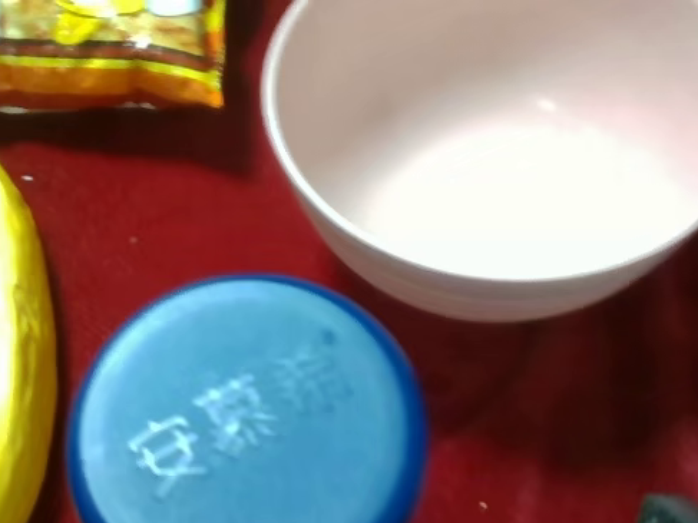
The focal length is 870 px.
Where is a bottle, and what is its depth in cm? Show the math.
Position in the image: (248, 429)
Endpoints: (70, 482), (420, 482)
Span in pixels = 420 - 70 = 350 px
Physical span ~ 4.4 cm
Distance from the camera = focal length * physical span / span in pixels = 870 * 4.4 / 350 = 10.9 cm
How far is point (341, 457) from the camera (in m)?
0.109
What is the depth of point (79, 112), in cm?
37.1
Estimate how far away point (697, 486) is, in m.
0.272
